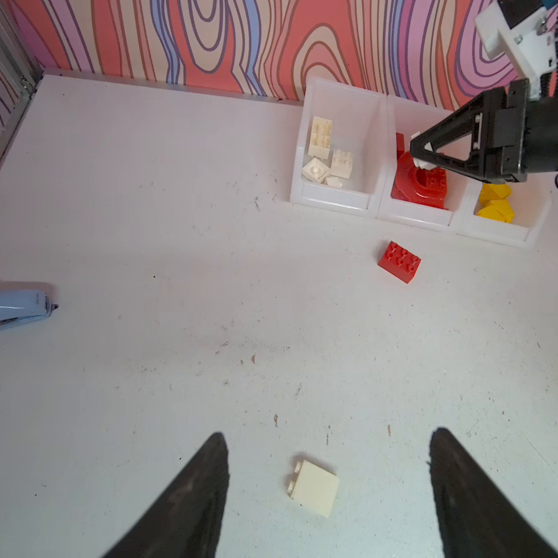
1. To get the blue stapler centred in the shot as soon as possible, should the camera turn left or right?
left
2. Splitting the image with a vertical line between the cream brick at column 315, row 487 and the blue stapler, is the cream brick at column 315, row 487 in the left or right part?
right
